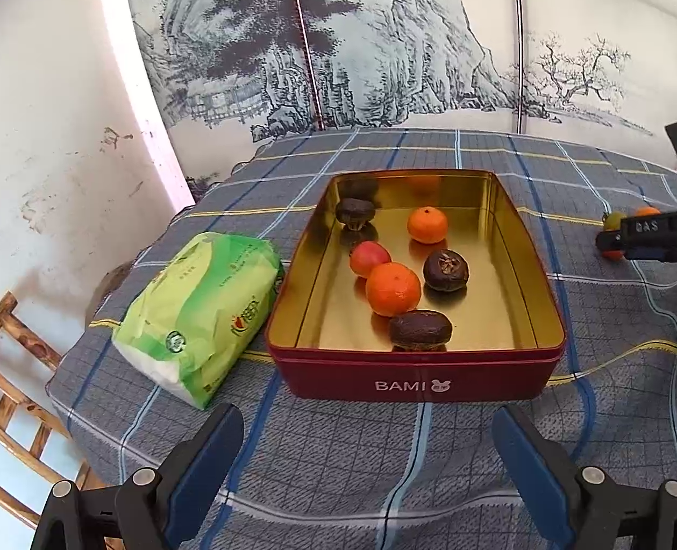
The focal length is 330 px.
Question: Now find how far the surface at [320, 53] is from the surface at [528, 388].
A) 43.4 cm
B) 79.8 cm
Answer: B)

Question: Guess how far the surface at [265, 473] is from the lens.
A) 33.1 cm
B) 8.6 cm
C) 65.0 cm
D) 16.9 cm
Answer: D)

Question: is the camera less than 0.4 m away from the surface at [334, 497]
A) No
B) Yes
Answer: B)

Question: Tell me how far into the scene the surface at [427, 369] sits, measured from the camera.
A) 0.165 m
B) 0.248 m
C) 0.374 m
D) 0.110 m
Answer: A)

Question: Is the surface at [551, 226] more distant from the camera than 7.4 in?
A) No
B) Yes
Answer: B)

